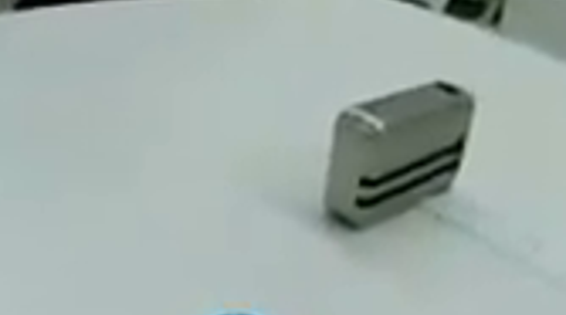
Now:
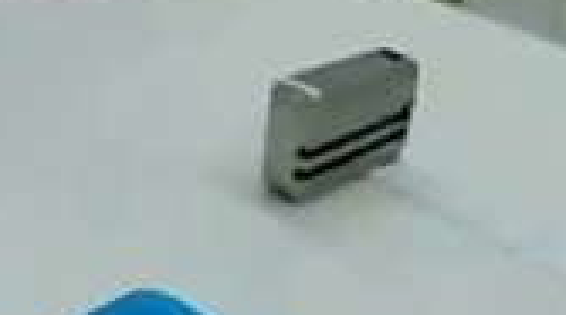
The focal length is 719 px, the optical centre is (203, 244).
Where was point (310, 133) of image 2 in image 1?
[372, 164]
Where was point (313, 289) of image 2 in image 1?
[375, 314]
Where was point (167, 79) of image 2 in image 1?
[225, 99]
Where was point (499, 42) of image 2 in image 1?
[547, 75]
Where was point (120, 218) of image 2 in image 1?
[188, 237]
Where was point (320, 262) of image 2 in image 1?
[381, 288]
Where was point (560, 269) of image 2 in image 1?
out of view
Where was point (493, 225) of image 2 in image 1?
[541, 257]
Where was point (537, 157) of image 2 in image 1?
out of view
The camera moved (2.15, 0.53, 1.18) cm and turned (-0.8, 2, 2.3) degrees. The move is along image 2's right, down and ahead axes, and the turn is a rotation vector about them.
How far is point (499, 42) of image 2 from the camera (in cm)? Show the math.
Same point in image 1: (547, 75)
Lens distortion: too large to triangulate
Depth by eye ≈ 79.3 cm
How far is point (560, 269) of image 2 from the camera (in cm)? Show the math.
Same point in image 1: out of view, so can't triangulate
Depth by eye ≈ 36.5 cm
